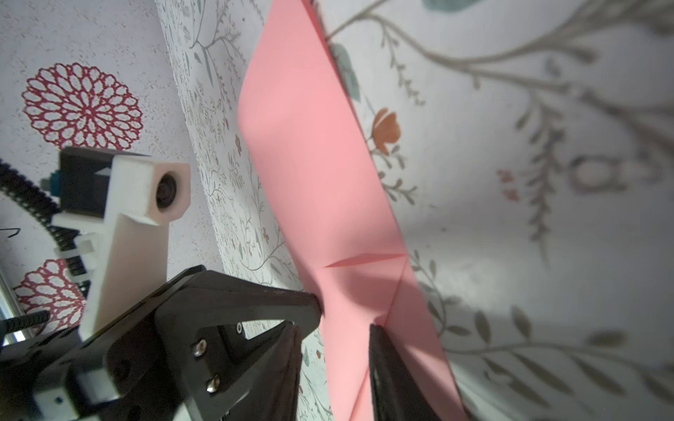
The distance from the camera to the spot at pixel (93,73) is forty-seven centimetres.
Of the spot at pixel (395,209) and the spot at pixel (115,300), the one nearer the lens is the spot at pixel (395,209).
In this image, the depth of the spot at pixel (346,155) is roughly nine centimetres.
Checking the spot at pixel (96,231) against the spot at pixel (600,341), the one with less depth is the spot at pixel (600,341).
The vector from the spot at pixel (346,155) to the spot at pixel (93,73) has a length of sixty-seven centimetres.
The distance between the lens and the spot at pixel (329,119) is nine centimetres.
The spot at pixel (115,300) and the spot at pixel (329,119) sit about thirteen centimetres from each other.
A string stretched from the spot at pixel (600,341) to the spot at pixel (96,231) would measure seventeen centimetres.
